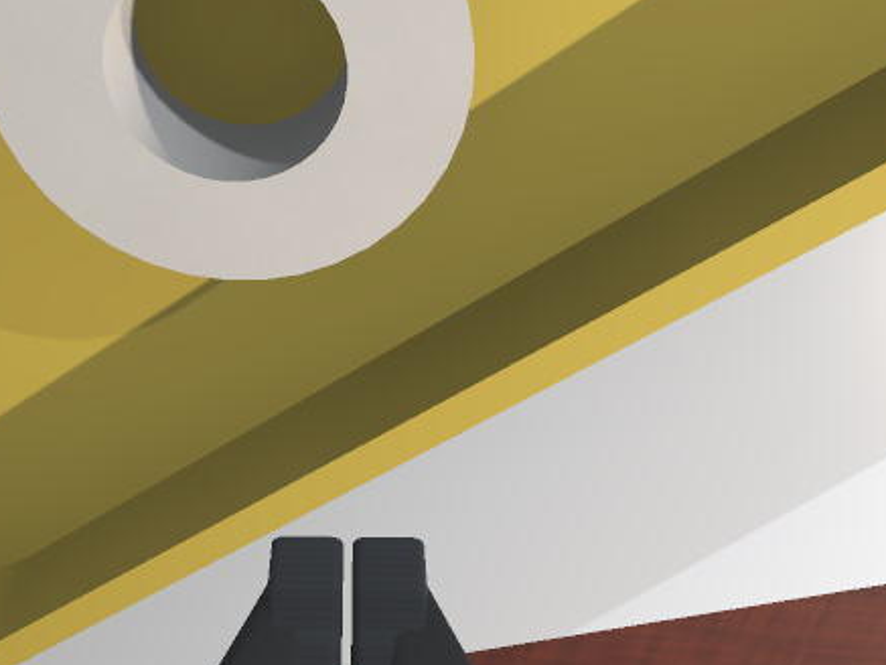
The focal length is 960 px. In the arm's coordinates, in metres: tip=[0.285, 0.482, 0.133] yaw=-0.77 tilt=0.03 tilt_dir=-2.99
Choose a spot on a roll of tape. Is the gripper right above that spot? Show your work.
Roll of tape: pixel (108, 94)
Spot straight below the gripper: (360, 227)
Offset right in the image ≈ -0.033 m
Offset up in the image ≈ 0.030 m
Image right, in the arm's axes = (cos(yaw), sin(yaw)) = (cos(-0.77), sin(-0.77)) = (0.718, -0.696)
Image up, in the arm's axes = (-sin(yaw), cos(yaw)) = (0.696, 0.718)
Move = offset right × image right + offset up × image up = -0.033 × (0.718, -0.696) + 0.030 × (0.696, 0.718) = (-0.003, 0.045) m
New position = tip + move = (0.285, 0.482) + (-0.003, 0.045) = (0.282, 0.527) m
Length of the move = √((-0.003)² + 0.045²) = 0.045 m
Lined up (within 0.02 m)? 0.045 ≥ 0.02, so no
